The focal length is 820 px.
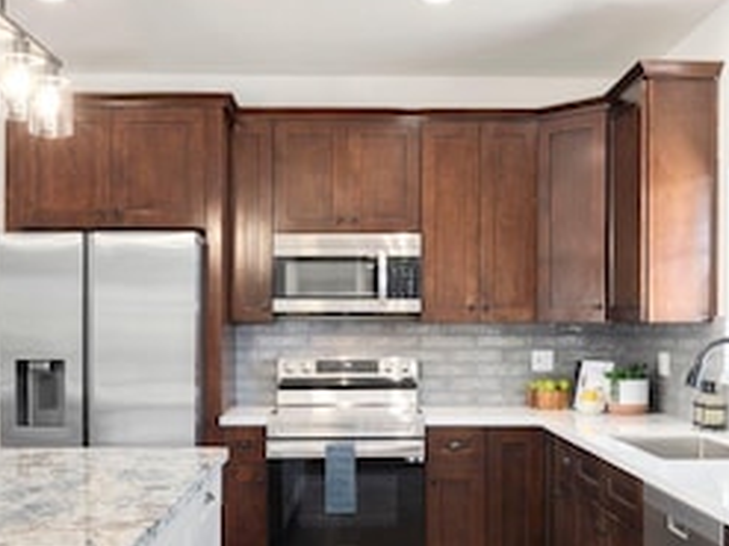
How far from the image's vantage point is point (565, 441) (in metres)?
3.62

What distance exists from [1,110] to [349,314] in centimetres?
222

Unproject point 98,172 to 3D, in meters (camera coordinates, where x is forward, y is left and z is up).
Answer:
(4.03, 1.30, 0.48)

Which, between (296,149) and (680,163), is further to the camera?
(296,149)

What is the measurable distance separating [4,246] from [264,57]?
1.58m

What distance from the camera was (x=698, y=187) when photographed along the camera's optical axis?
11.9 feet

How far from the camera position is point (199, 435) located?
383 centimetres

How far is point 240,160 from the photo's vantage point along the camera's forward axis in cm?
426

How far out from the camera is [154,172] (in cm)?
403

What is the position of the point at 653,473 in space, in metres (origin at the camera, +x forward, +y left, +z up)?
(2.42, -0.86, -0.60)

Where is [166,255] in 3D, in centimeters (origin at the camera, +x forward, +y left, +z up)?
(386, 93, 8)

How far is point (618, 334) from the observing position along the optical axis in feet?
14.7

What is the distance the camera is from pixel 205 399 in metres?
3.90

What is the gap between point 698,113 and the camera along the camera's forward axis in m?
3.60

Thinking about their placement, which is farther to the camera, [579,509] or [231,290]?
[231,290]

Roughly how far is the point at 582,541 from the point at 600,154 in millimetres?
1855

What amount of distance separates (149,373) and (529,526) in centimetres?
196

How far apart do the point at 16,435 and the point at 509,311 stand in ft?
8.14

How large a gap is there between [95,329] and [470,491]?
194 centimetres

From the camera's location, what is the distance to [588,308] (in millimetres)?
4053
